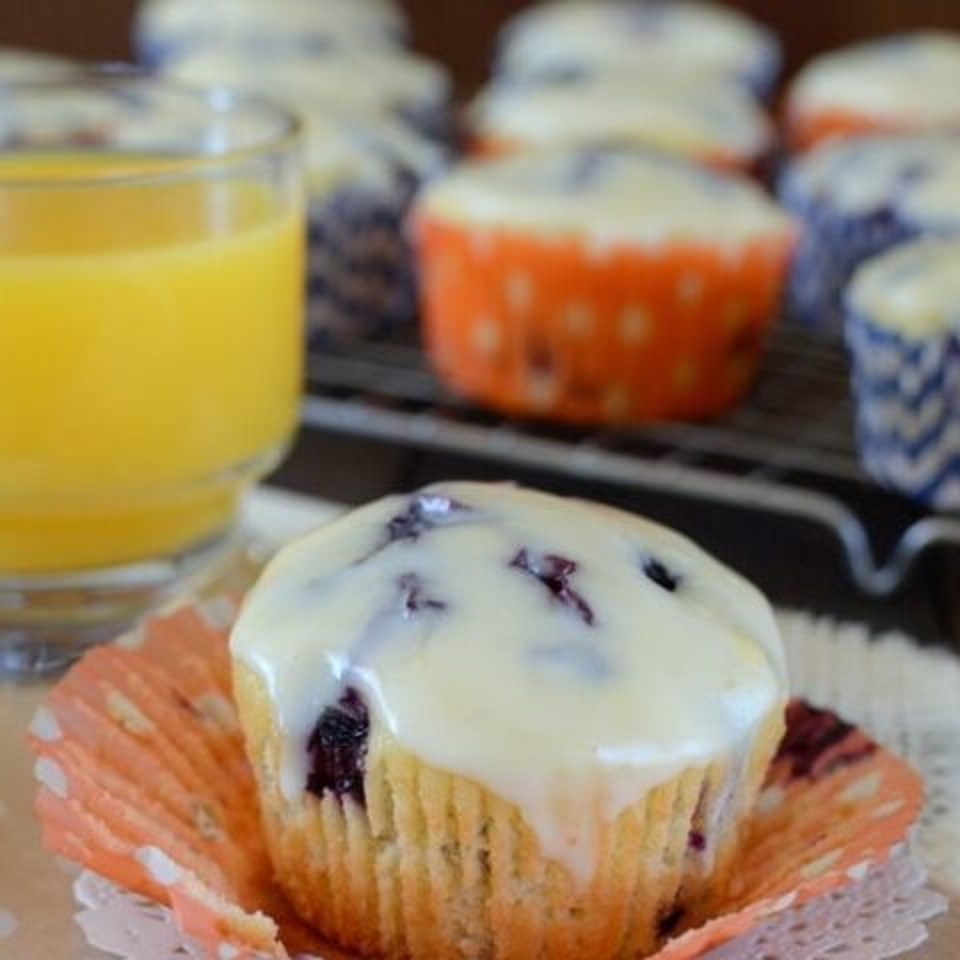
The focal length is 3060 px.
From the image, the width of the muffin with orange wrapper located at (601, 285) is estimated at 6.9 centimetres.
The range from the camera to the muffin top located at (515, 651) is 39.8 centimetres.
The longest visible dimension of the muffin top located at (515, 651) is 7.2 centimetres.
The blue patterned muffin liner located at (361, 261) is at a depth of 63.8 centimetres.
